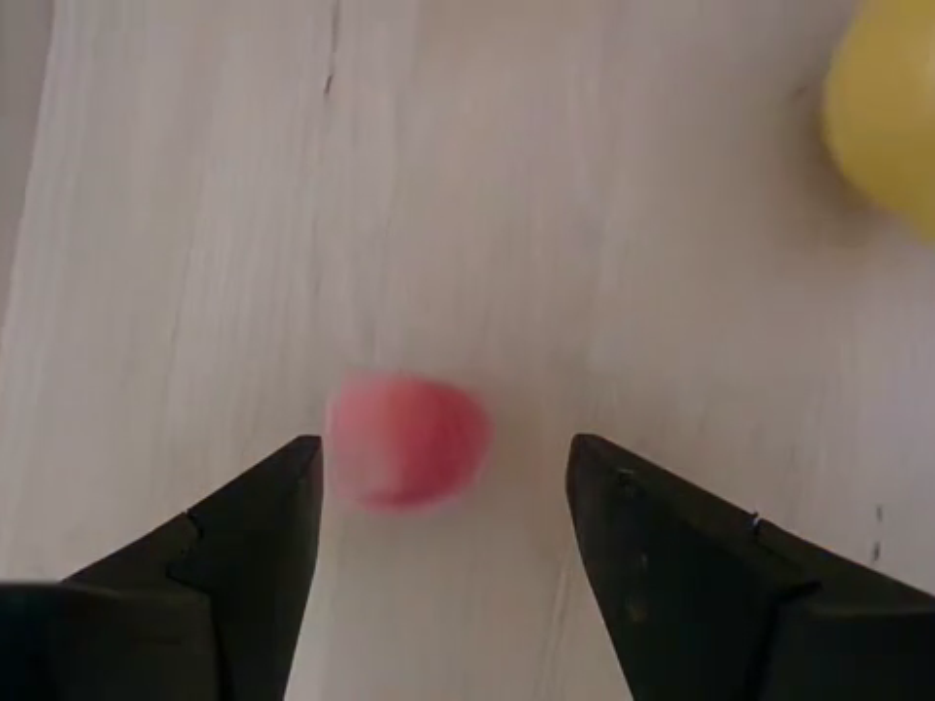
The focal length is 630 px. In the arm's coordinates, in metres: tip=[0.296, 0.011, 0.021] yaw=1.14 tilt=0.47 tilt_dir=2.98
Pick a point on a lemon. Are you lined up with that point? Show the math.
Lemon: at (906, 100)
Going straight down, the gripper lands at: (437, 459)
Error right in the image ≈ 0.079 m
Error up in the image ≈ 0.062 m
Image right, in the arm's axes = (cos(yaw), sin(yaw)) = (cos(1.14), sin(1.14)) = (0.418, 0.909)
Image up, in the arm's axes = (-sin(yaw), cos(yaw)) = (-0.909, 0.418)
Move = error right · image right + error up · image up = 0.079 · (0.418, 0.909) + 0.062 · (-0.909, 0.418) = (-0.023, 0.098) m
New position = tip + move = (0.296, 0.011) + (-0.023, 0.098) = (0.273, 0.109) m
Length of the move = √((-0.023)² + 0.098²) = 0.101 m
Lined up (within 0.02 m)? 0.101 ≥ 0.02, so no
